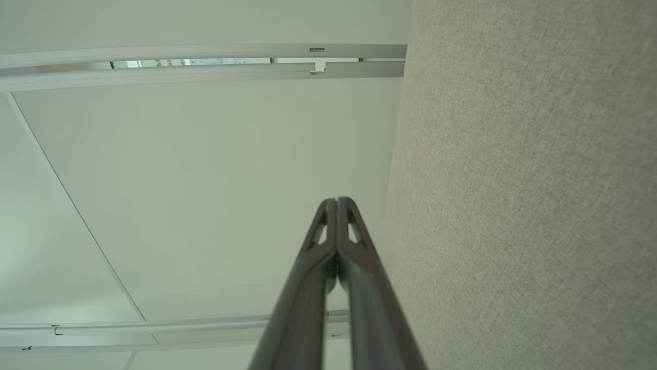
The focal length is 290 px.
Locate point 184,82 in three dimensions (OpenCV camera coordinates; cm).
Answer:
(-36.0, -25.5, 70.9)

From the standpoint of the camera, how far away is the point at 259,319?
1.20 meters

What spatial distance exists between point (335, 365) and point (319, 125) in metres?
0.84

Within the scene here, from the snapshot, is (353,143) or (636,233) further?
(353,143)

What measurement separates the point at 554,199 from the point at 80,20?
912 millimetres

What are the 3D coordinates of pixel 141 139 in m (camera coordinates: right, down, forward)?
(-0.511, -0.126, 0.779)

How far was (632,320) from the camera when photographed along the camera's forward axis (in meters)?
0.12

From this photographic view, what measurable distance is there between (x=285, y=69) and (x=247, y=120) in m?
0.17

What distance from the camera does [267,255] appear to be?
103.4 cm

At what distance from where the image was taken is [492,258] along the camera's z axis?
0.699 ft

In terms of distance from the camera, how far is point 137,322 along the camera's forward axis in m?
1.19

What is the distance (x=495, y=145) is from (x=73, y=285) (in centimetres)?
142.1

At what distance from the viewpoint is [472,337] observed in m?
0.24

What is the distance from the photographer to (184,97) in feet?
2.39

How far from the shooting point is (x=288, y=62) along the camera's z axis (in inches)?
27.50

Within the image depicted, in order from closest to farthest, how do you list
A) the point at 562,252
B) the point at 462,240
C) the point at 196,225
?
the point at 562,252
the point at 462,240
the point at 196,225

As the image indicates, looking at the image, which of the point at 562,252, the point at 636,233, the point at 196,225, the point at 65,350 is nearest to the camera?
the point at 636,233

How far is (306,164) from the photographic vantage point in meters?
0.85

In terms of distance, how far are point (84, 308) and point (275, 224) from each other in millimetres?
889

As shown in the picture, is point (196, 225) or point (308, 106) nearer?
point (308, 106)

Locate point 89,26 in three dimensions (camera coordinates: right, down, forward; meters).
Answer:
(-0.547, -0.362, 0.631)

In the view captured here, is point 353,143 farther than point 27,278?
No

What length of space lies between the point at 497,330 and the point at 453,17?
10.10 inches
